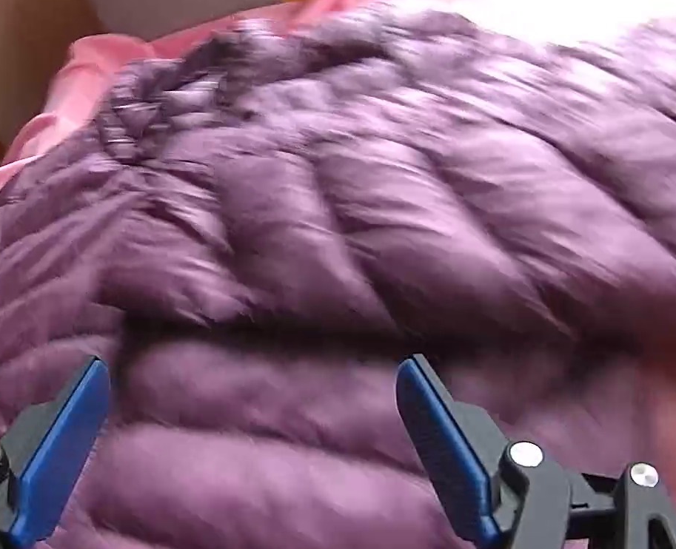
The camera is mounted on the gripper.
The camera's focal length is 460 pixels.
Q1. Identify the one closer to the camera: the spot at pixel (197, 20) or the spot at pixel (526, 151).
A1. the spot at pixel (526, 151)

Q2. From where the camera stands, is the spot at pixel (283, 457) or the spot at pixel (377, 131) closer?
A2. the spot at pixel (283, 457)

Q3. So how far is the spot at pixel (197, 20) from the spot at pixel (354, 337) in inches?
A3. 37.4 inches

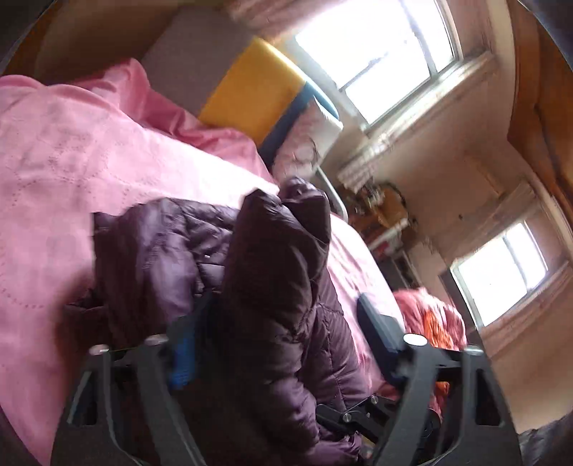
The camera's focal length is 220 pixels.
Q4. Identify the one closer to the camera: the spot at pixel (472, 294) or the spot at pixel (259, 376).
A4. the spot at pixel (259, 376)

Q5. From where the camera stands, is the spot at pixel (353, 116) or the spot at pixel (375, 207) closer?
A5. the spot at pixel (353, 116)

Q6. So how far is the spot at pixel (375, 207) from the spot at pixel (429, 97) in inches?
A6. 48.8 inches

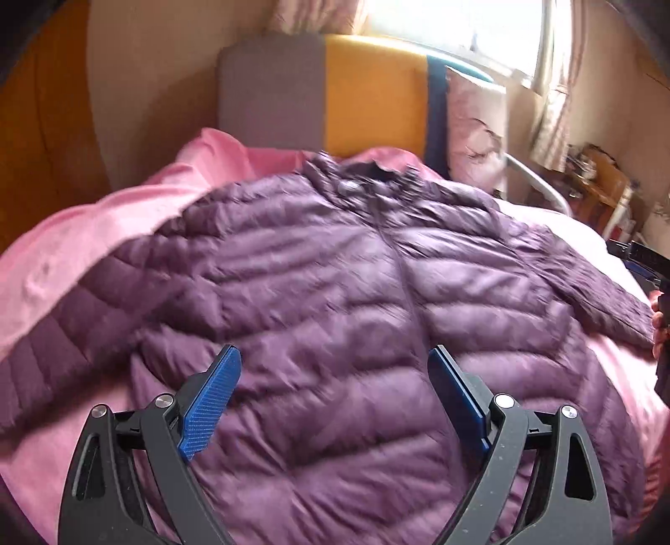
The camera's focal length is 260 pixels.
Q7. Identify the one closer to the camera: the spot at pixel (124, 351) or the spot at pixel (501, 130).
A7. the spot at pixel (124, 351)

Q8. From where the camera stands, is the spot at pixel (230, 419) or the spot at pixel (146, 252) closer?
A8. the spot at pixel (230, 419)

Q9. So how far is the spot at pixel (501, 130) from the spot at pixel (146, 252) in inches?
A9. 44.9 inches

